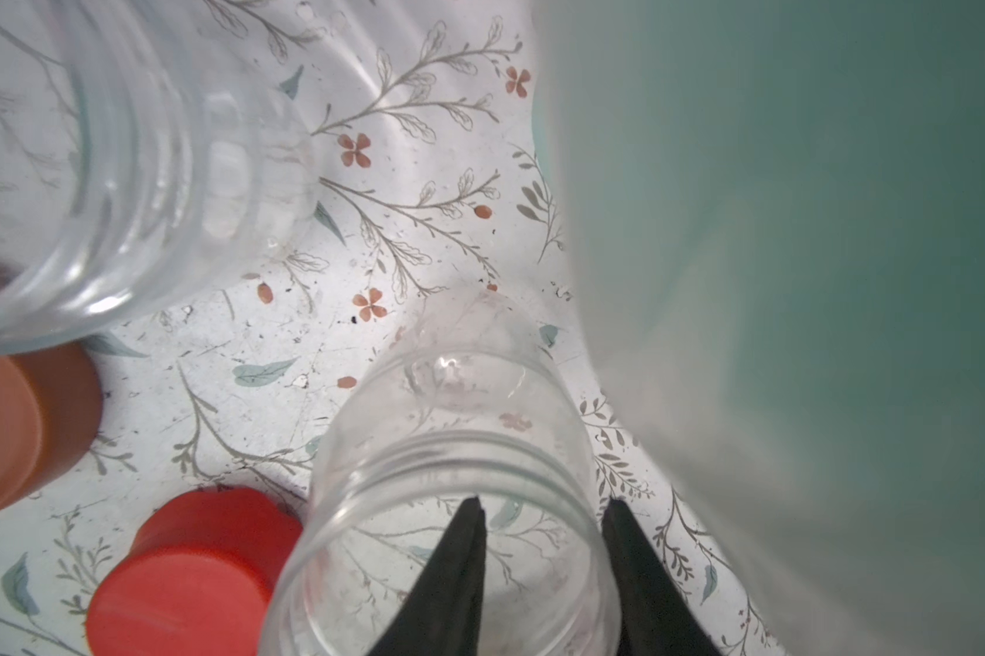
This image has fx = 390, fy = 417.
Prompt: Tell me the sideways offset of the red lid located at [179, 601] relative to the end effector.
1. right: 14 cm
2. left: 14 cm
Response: 2.

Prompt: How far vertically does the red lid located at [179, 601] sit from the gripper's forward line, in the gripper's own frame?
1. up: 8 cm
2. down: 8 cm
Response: 2.

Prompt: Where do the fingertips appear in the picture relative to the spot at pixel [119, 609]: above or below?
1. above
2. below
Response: 1.

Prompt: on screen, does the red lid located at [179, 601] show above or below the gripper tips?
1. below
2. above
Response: 1.

